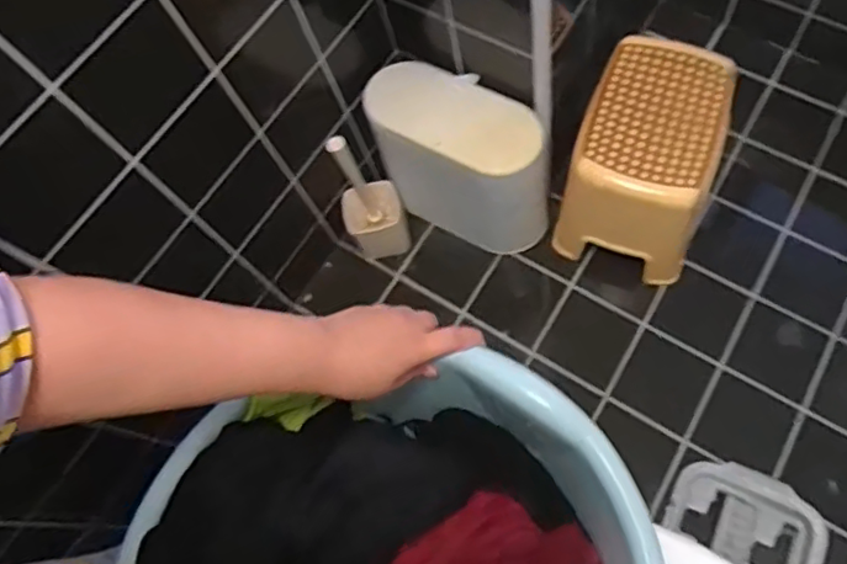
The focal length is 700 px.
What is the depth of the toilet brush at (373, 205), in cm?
124.1
